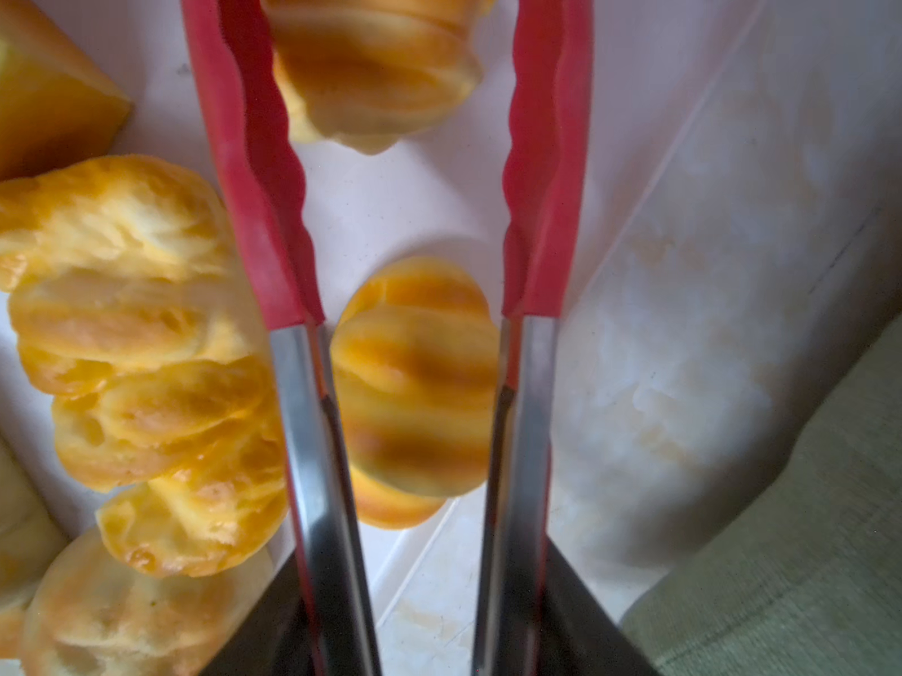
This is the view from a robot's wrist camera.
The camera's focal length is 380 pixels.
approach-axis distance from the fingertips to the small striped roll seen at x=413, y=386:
2.9 centimetres
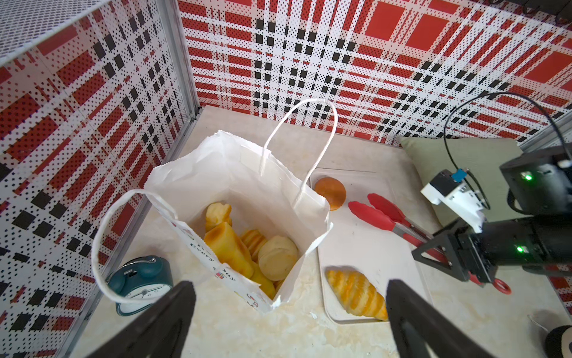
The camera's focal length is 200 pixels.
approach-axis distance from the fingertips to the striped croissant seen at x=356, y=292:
20.8 centimetres
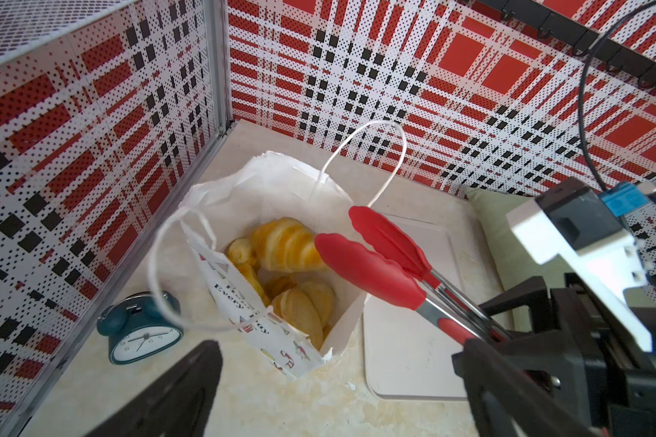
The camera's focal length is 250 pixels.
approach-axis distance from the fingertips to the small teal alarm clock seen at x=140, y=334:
16.9 centimetres
